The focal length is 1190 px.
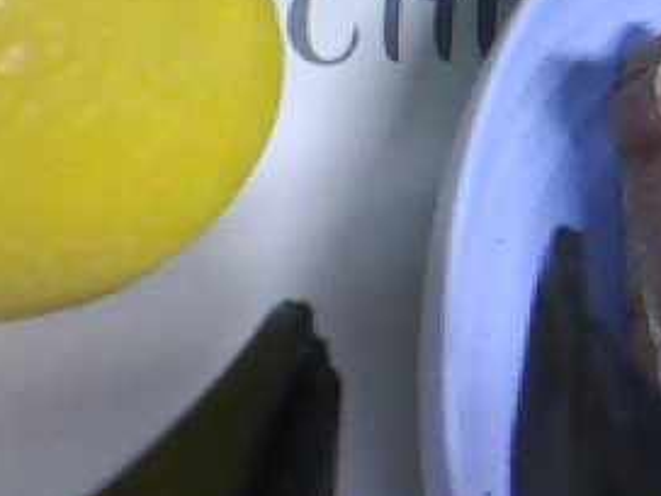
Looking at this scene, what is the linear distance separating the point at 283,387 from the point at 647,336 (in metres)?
0.095

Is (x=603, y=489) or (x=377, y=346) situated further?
(x=377, y=346)

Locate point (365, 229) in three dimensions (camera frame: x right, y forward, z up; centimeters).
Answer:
(0.6, 19.8, 0.3)

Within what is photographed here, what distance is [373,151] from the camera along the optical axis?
7.93 inches

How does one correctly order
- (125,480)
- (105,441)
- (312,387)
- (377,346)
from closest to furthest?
(125,480) < (312,387) < (105,441) < (377,346)

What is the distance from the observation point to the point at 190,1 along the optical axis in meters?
0.131

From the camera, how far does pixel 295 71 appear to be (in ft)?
0.646

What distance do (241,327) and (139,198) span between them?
0.054 meters

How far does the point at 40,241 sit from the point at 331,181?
2.97 inches

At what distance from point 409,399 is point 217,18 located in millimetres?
82

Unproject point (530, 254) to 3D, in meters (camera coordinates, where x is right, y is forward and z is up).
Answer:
(0.035, 0.207, -0.001)

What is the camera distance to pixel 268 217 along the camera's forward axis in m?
0.189

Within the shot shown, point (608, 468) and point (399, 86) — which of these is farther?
point (399, 86)

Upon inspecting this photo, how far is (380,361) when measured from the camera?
19.4 centimetres

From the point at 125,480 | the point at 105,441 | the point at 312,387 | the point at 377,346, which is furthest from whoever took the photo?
the point at 377,346

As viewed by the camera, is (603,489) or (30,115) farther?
(30,115)

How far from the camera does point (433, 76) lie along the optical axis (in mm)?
211

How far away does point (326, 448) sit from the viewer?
0.120 metres

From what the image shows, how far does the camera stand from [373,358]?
0.193 metres

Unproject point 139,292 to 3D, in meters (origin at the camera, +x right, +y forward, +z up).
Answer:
(-0.027, 0.176, -0.006)

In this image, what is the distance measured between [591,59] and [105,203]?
0.120m

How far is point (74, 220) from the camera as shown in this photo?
129 mm
